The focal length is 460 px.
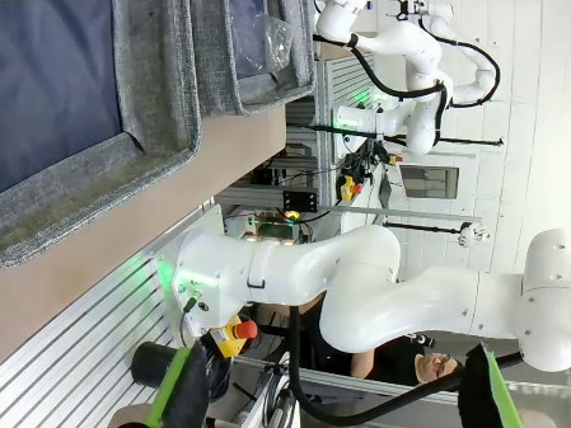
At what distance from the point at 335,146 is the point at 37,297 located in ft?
5.187

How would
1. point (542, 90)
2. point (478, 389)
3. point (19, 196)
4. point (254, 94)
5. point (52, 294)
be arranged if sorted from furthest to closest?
1. point (542, 90)
2. point (254, 94)
3. point (52, 294)
4. point (19, 196)
5. point (478, 389)

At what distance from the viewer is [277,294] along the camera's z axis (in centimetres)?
78.8

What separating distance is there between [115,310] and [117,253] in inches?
9.93

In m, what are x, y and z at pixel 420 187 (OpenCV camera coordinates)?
(0.806, -0.166, 2.688)

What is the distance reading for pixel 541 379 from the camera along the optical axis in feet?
10.582

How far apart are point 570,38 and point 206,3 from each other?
3110mm

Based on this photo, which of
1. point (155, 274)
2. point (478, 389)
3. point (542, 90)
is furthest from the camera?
point (542, 90)

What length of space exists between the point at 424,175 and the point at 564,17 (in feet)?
5.234

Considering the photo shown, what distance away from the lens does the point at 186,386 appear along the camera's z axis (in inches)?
4.57

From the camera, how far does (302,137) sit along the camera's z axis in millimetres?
1877

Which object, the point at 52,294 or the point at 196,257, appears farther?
the point at 196,257

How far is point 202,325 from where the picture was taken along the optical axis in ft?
2.912

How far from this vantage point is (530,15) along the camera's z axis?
2684mm

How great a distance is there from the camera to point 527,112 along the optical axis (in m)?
2.938

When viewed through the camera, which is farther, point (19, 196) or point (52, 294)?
point (52, 294)

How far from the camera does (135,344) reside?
0.747 meters

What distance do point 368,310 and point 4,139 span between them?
0.544m

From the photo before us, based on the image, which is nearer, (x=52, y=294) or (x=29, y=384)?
(x=52, y=294)

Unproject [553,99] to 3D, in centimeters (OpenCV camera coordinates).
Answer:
(188.5, -84.5, 282.9)

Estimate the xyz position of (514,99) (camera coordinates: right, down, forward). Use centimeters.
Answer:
(161.2, -83.9, 294.3)

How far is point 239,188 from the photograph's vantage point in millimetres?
2075

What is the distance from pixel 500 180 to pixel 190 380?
137.66 inches
